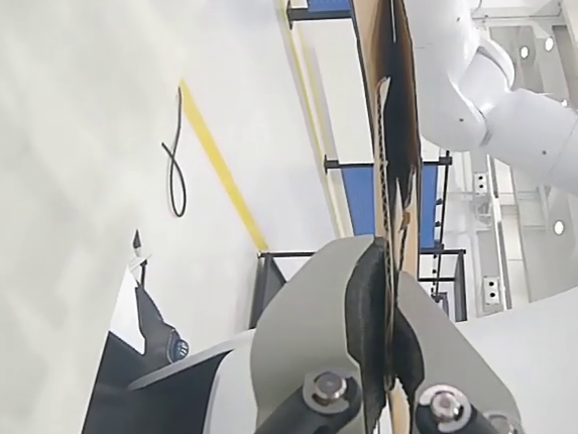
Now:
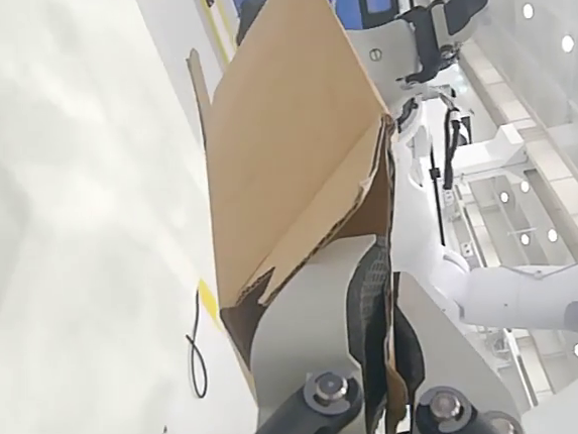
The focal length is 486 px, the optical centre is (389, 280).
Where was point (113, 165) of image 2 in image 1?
out of view
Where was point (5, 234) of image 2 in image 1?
out of view
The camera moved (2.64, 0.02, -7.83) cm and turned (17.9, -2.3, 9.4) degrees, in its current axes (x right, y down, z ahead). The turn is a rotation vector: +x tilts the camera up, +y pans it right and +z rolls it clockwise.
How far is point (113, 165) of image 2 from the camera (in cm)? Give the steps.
Same point in image 1: out of view, so can't triangulate
Estimated depth ≈ 44.0 cm
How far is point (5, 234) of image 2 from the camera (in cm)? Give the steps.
Same point in image 1: out of view, so can't triangulate
Estimated depth ≈ 29.9 cm
